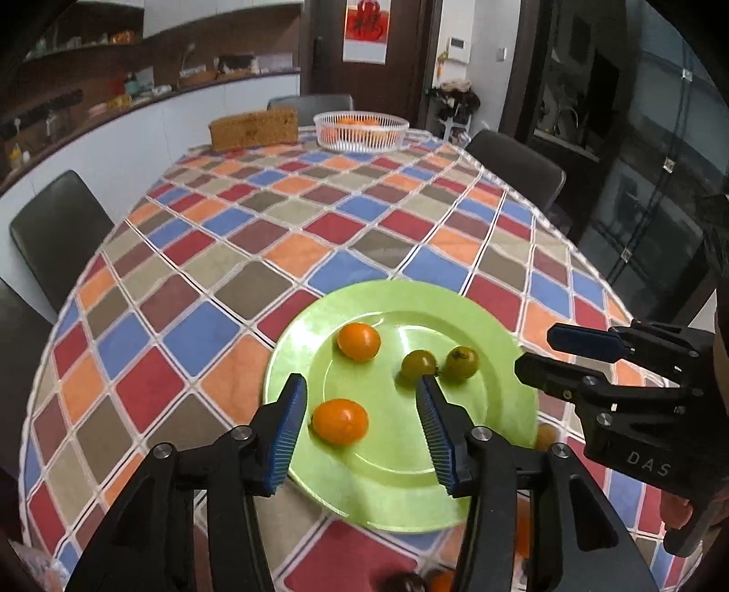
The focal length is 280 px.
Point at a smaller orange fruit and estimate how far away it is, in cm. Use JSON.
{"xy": [359, 341], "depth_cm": 21.7}
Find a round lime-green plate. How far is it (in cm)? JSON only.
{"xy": [460, 510], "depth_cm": 13.9}
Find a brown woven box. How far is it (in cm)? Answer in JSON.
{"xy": [254, 129], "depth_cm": 61.5}
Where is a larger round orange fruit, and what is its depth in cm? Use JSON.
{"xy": [340, 421], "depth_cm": 17.2}
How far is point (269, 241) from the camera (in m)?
0.345
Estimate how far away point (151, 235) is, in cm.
35.6
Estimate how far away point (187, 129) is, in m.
1.238
